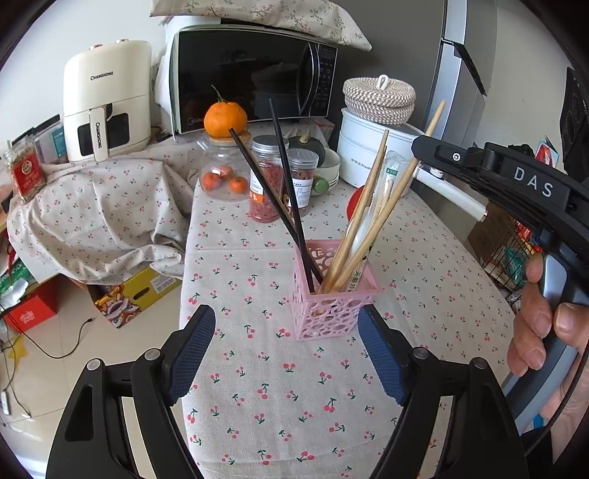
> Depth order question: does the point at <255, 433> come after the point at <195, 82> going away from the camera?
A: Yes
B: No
B: No
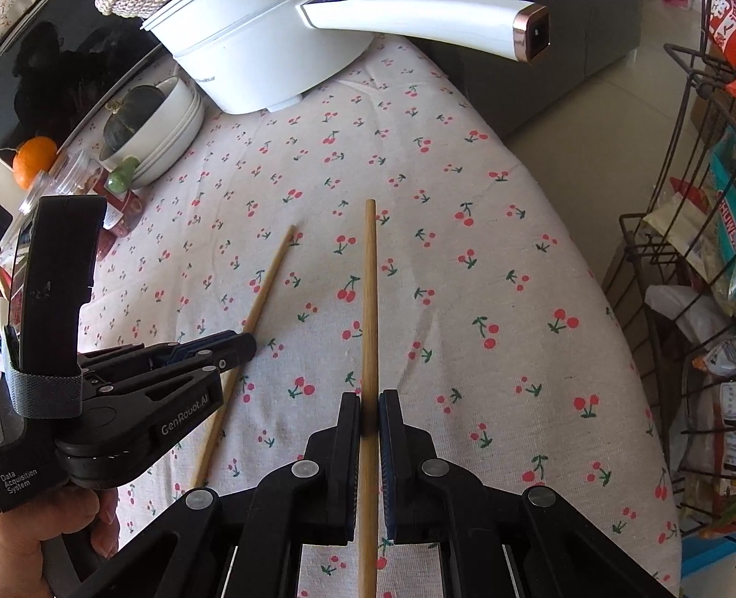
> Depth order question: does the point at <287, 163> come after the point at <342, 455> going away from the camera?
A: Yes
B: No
A: Yes
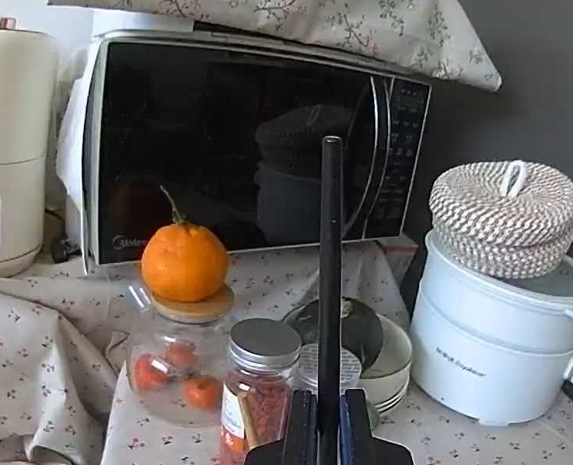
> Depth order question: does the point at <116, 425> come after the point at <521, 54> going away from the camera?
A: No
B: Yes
A: No
